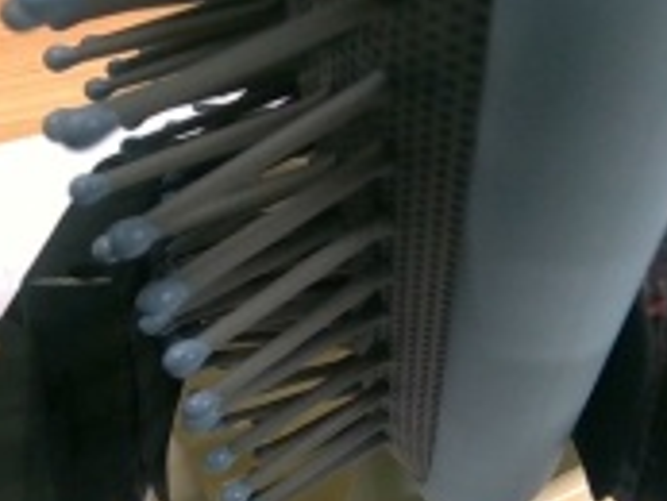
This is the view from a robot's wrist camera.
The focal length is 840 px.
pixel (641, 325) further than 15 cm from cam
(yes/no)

No.

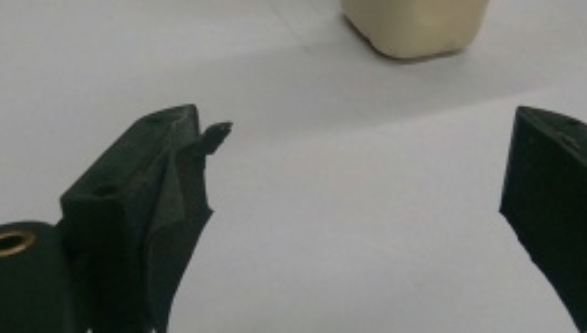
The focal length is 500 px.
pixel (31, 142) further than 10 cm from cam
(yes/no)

Yes.

